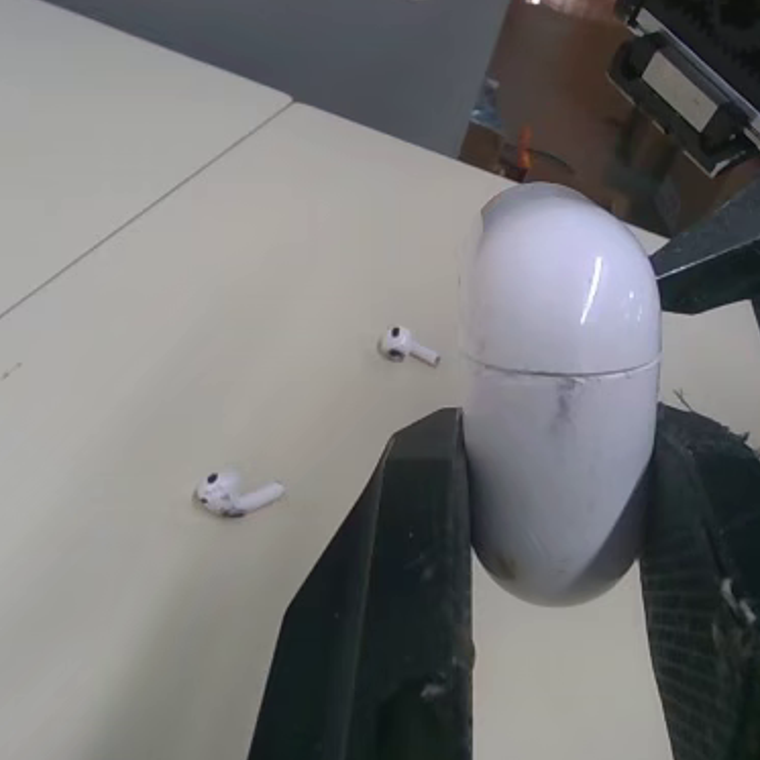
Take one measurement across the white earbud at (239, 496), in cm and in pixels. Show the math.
Physical span: about 2.6 cm
Edge pixels: (198, 486), (269, 503)
Span in the image = sqrt((269 - 198)^2 + (503 - 486)^2) = 73 px
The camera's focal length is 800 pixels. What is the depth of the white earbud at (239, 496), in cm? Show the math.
Distance from the camera = focal length * physical span / span in the image = 800 * 2.6 / 73 = 28.5 cm
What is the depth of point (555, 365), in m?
0.08
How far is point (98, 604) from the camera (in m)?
0.24
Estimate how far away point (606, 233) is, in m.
0.08
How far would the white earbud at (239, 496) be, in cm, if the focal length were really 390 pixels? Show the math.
Distance from the camera = focal length * physical span / span in the image = 390 * 2.6 / 73 = 13.9 cm
